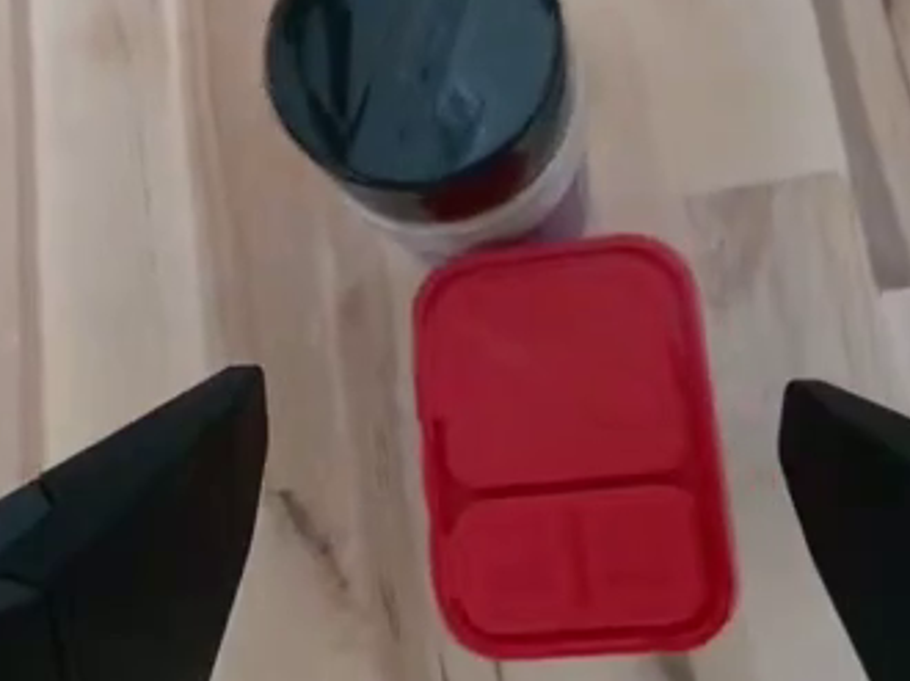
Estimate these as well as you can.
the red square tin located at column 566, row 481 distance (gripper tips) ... 3.6 centimeters
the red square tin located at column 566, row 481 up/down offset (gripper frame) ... 2.6 centimeters down
